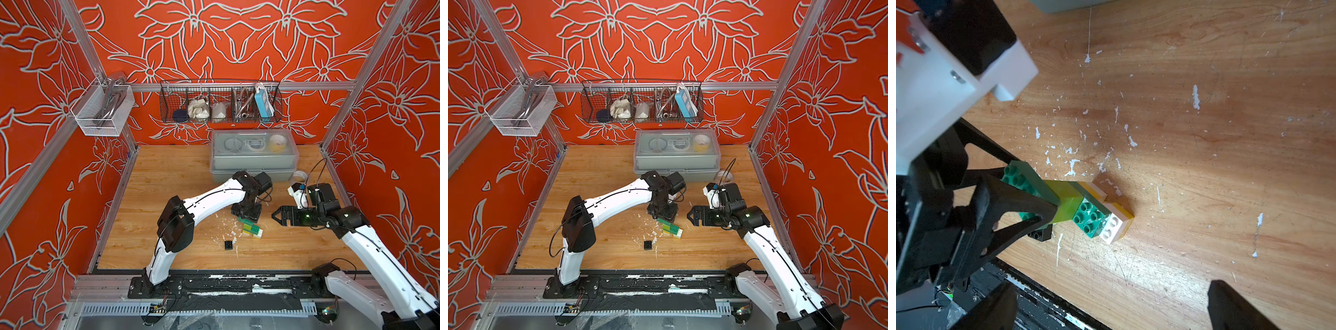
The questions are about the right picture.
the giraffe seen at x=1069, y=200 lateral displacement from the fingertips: Left by 0.05 metres.
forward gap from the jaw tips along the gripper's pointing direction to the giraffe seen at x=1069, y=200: 0.12 metres.
